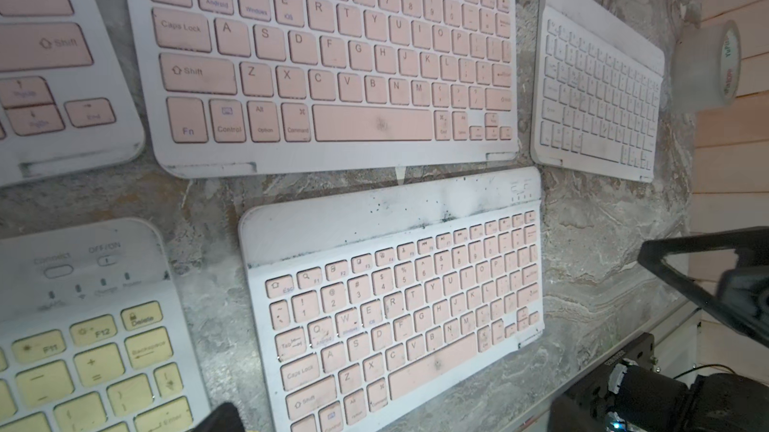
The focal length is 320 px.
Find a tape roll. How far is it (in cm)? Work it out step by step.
Location: (706, 55)
Edges: (672, 68), (740, 65)
Size in pixels = sqrt((740 - 672)^2 + (68 - 65)^2) = 68 px
Real size ≈ 9.1 cm
Depth = focal length * real size / size in pixels = 320 * 9.1 / 68 = 42.8 cm
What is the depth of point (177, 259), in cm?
14.9
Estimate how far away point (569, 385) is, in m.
0.34
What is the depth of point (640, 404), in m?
0.35
